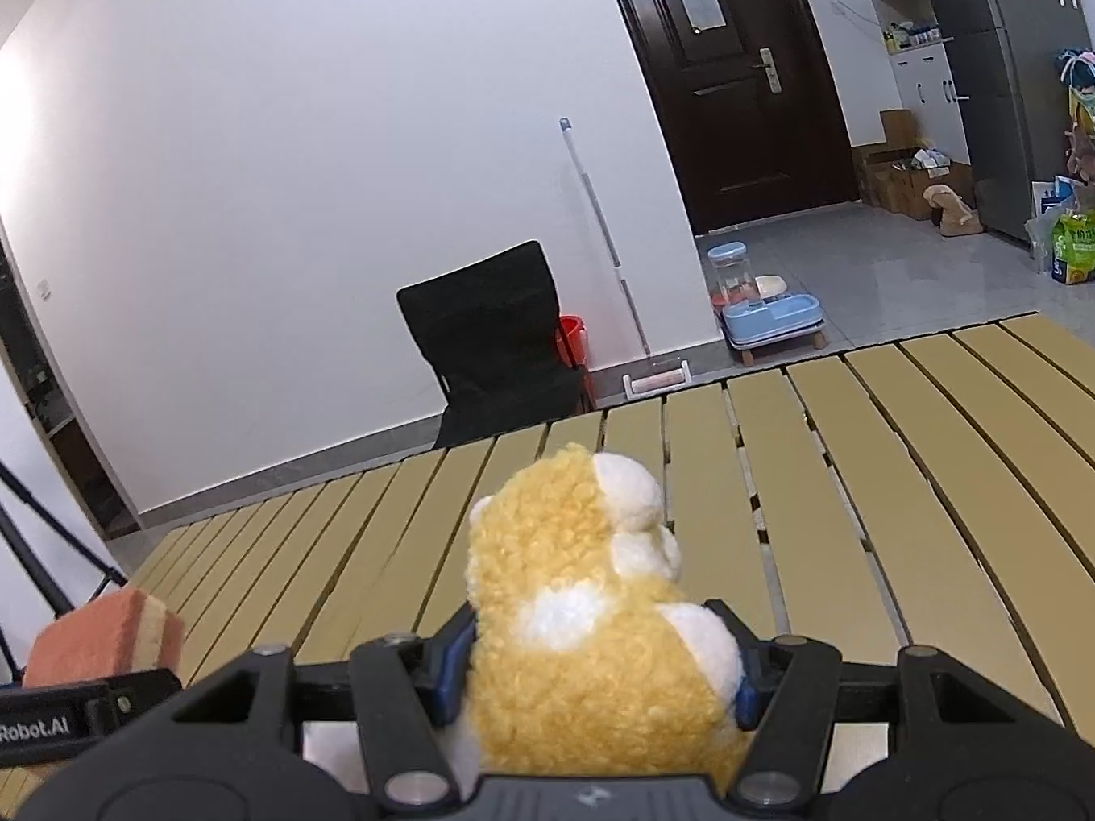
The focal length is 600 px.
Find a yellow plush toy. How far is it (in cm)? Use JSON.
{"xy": [596, 673], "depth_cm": 9.5}
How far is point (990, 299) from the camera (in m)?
1.69
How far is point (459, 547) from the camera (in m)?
0.46
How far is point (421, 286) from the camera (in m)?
1.25
